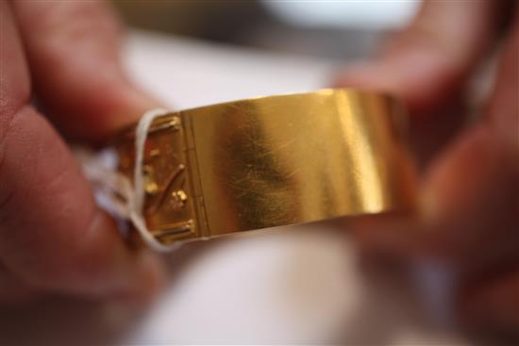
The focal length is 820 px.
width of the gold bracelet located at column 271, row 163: 2.5cm
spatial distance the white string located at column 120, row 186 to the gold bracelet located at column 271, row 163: 3.8cm
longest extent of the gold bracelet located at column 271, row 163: 5.6cm
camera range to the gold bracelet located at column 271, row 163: 16.1cm
